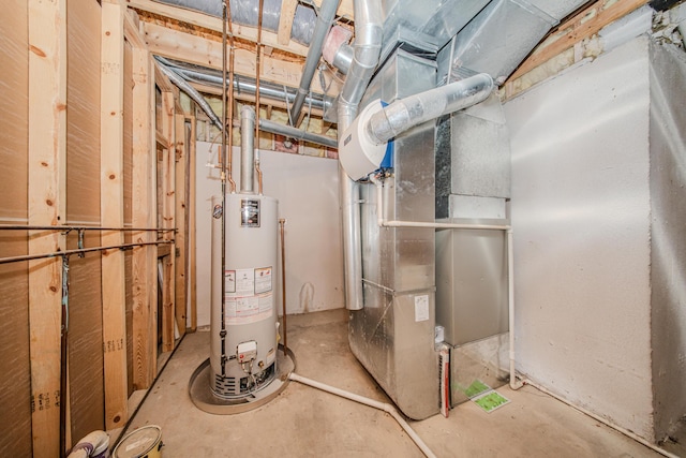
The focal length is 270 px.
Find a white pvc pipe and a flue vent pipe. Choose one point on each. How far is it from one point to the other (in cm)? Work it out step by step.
White pvc pipe: at (511, 305), depth ~ 187.5 cm
Flue vent pipe: at (428, 106), depth ~ 138.8 cm
Difference in the image plane ~ 139.2 cm
Depth difference = 187.5 - 138.8 = 48.7 cm
Total distance = sqrt(difference in the image plane**2 + depth difference**2) = sqrt(139.2**2 + 48.7**2) = 147.5 cm
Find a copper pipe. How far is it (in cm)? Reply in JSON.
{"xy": [283, 283], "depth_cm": 213.2}
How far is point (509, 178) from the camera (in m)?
1.969
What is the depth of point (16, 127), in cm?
110.7
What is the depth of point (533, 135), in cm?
189.2
